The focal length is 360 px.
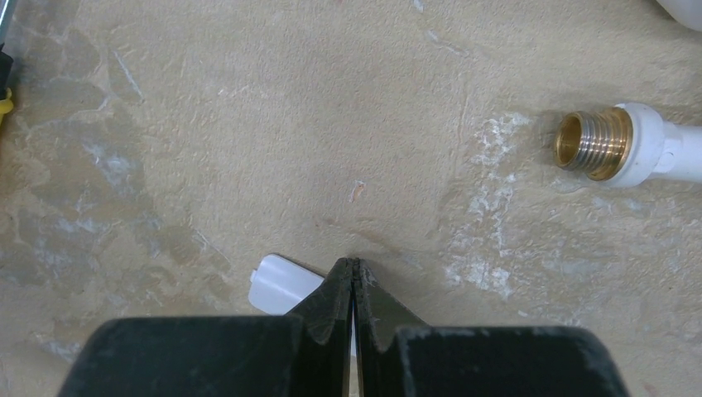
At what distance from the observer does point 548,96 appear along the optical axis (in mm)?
130

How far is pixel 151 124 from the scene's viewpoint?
5.71 inches

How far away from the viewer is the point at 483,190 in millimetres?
141

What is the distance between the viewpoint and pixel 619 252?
0.14 m

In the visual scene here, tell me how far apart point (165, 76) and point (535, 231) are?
159 millimetres

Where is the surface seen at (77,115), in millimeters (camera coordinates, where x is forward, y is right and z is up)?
(147, -116, 36)

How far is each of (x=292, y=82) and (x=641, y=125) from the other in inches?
4.59

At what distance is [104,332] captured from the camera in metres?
0.03

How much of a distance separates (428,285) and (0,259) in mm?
198

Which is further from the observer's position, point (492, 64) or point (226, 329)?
point (492, 64)

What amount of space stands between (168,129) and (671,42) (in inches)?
7.41

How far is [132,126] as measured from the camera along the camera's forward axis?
14.6 centimetres

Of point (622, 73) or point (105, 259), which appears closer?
point (622, 73)

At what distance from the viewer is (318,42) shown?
0.434 feet

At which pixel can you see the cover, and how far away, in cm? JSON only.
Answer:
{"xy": [282, 285], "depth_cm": 15.4}

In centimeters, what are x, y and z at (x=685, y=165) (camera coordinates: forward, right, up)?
(11.2, 10.3, 1.2)

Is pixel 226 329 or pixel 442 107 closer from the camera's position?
pixel 226 329

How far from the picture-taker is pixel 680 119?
128 millimetres
